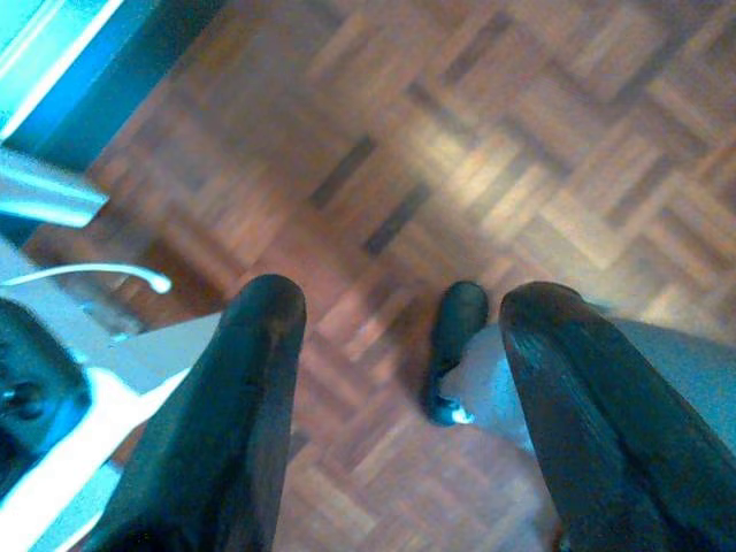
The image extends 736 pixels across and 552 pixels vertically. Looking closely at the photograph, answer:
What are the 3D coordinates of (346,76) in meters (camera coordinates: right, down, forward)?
(-0.036, -0.280, 0.660)

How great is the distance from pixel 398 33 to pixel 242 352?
2.248 ft

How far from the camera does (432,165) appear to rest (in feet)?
2.155

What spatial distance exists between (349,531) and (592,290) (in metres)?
0.486

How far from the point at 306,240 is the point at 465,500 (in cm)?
43.6

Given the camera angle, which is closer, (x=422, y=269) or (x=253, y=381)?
(x=253, y=381)

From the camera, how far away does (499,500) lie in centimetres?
67.1

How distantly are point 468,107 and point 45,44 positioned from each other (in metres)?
0.526

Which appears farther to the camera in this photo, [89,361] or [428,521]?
[428,521]

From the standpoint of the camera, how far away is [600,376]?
0.067 meters

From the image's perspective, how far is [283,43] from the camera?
0.662 metres

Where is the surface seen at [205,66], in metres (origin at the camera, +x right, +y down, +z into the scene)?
(-0.238, -0.298, 0.666)

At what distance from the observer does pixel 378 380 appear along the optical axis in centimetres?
66.5

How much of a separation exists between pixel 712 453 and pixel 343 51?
0.694 m

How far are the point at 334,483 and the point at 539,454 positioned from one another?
0.642 metres

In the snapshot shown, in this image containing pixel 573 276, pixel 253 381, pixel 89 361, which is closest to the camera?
pixel 253 381

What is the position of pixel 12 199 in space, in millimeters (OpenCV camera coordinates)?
(-422, -89, 547)

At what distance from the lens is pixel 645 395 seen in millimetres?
63

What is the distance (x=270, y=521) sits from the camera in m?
0.070

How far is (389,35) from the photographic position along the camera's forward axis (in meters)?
0.657

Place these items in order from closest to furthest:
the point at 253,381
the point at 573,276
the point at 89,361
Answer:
the point at 253,381 → the point at 89,361 → the point at 573,276

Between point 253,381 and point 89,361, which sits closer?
point 253,381

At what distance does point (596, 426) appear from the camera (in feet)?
0.211
